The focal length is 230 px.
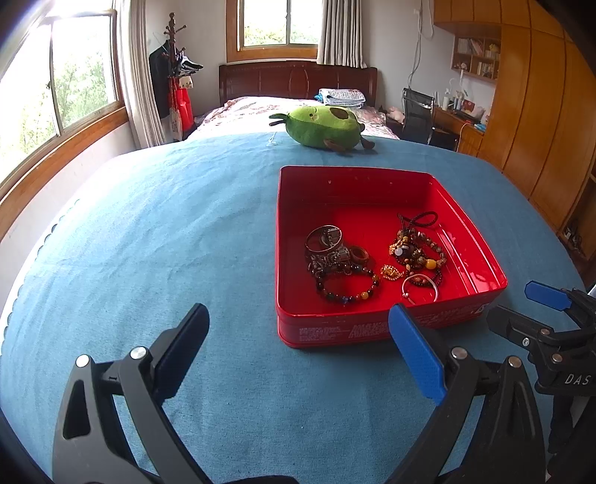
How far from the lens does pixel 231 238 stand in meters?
0.306

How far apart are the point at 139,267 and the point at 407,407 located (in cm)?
36.2

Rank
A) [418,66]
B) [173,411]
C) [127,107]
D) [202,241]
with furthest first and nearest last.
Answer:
[418,66] > [127,107] > [202,241] > [173,411]

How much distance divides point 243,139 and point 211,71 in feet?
7.732

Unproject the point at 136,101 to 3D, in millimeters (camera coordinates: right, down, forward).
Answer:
(-1277, -1127, 1178)

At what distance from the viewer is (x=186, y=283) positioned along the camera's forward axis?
24.9 centimetres

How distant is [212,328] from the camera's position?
214 millimetres

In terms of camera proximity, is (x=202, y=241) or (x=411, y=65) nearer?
(x=202, y=241)

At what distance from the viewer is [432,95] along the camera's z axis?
7.110 ft

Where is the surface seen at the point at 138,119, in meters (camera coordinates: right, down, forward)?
(-1.286, -1.005, 1.286)

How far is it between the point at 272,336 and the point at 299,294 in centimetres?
5.7

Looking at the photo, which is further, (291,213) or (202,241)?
(291,213)

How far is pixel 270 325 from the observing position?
0.220 meters

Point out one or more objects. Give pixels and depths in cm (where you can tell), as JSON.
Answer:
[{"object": "gold pendant", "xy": [391, 272], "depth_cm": 26.6}, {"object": "silver bangle", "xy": [419, 287]}, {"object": "green avocado plush", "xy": [322, 127], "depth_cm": 47.5}, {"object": "dark beaded bracelet", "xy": [348, 289]}, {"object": "blue cloth", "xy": [149, 242], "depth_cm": 29.7}, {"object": "red tin box", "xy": [481, 294], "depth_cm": 16.6}]

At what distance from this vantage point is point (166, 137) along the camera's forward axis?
5.882 ft

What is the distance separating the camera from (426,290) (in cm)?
25.1

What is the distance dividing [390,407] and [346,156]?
0.493 meters

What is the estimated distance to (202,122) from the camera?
1904 millimetres
